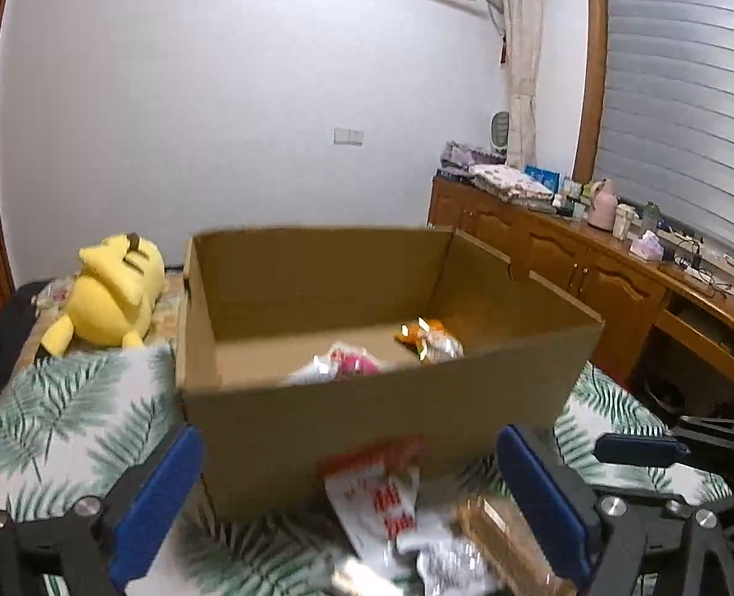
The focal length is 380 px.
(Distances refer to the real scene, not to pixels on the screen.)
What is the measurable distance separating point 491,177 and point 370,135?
0.726 meters

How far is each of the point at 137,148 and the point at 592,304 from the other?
7.264 feet

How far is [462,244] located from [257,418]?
1.127 feet

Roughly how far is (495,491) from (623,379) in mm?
1348

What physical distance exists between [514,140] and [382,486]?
2179 mm

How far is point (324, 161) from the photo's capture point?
6.540ft

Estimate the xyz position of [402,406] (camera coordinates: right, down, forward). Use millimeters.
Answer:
(20, 60, 201)

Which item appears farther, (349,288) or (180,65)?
(180,65)

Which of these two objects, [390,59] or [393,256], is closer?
[393,256]

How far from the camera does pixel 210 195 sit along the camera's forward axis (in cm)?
181.3

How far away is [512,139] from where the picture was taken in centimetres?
193.6

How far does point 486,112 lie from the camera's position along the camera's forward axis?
2.236 metres

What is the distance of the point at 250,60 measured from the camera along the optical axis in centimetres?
157.4

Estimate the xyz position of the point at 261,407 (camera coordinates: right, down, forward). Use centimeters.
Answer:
(-4.8, 5.0, 16.4)

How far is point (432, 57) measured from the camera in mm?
1929

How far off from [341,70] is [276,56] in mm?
362

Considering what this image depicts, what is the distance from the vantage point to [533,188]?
174.4 centimetres

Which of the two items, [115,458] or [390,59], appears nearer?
[115,458]

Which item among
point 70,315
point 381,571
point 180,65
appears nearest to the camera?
point 381,571

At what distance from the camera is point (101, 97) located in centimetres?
131.6

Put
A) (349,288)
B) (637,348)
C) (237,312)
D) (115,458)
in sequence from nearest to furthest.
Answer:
(115,458) → (237,312) → (349,288) → (637,348)

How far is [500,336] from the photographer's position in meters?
0.382

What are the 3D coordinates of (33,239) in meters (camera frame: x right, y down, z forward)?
(-1.786, -0.354, 1.418)
